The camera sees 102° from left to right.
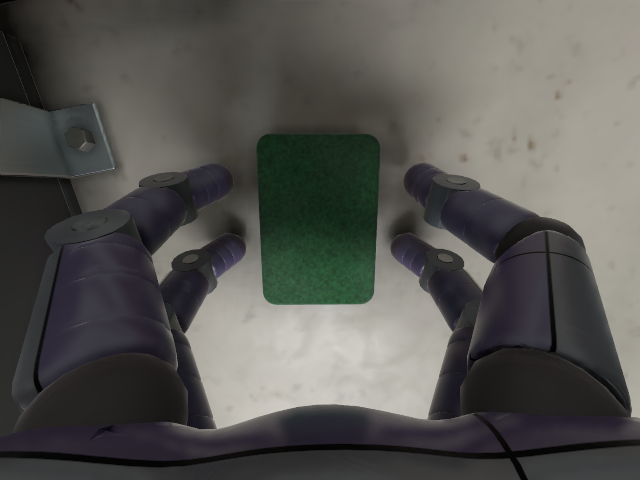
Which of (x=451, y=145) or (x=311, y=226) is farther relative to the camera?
(x=451, y=145)

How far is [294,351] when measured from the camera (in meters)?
0.19

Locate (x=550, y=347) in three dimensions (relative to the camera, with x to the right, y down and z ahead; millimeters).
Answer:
(39, 18, 44)

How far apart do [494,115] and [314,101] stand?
0.11 metres

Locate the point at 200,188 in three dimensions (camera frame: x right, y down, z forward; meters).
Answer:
(-0.056, -0.024, 0.120)

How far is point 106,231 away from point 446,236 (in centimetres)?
18.0

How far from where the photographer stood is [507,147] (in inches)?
6.50

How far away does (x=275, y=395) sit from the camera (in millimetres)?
199

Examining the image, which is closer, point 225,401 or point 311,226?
point 311,226

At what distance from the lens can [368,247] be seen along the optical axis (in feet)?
0.47

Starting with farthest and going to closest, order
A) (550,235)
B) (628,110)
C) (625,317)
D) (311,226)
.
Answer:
(625,317)
(628,110)
(311,226)
(550,235)

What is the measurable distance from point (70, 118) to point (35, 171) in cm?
3.8

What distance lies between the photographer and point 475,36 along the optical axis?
15.2cm

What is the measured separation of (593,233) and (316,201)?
195 mm

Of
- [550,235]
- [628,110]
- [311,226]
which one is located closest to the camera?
[550,235]

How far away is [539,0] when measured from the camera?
149 mm

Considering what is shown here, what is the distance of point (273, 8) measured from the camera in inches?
5.82

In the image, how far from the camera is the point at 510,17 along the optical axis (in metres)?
0.15

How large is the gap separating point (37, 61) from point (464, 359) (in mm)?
268

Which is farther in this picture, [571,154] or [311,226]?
[571,154]

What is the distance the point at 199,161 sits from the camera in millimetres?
164

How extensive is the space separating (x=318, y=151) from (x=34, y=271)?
0.527 feet

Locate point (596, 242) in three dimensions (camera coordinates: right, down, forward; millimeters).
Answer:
(192, 2, 179)
